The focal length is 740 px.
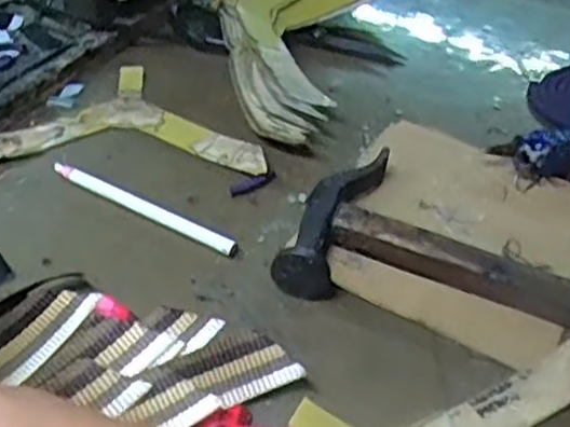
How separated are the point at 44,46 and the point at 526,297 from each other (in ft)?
1.278

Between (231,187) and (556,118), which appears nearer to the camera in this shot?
(231,187)

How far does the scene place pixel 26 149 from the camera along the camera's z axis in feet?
1.615

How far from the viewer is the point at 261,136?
50.5cm

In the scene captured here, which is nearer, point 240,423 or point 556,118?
point 240,423

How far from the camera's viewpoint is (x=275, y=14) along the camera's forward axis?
0.575 meters

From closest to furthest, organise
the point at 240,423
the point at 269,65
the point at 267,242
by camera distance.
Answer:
1. the point at 240,423
2. the point at 267,242
3. the point at 269,65

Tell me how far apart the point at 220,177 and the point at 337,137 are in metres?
0.090

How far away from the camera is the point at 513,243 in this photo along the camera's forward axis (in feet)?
1.435

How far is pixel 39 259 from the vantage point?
426mm

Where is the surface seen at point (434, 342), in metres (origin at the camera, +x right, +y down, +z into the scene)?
(0.078, 0.067, 0.389)

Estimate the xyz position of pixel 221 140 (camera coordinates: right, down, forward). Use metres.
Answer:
(-0.043, -0.049, 0.503)

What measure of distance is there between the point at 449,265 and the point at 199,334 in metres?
0.142

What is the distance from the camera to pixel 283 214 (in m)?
0.459

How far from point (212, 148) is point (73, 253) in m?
0.122

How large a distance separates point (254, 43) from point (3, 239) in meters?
0.236

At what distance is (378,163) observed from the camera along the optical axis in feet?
1.536

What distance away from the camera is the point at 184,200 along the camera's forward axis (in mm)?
465

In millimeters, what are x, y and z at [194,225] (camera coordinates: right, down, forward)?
(-54, 7, 440)

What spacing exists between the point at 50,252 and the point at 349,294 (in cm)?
17.4

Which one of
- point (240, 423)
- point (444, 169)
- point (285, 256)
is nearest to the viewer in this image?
point (240, 423)

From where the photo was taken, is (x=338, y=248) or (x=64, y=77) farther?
(x=64, y=77)

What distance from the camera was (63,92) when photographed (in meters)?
0.550
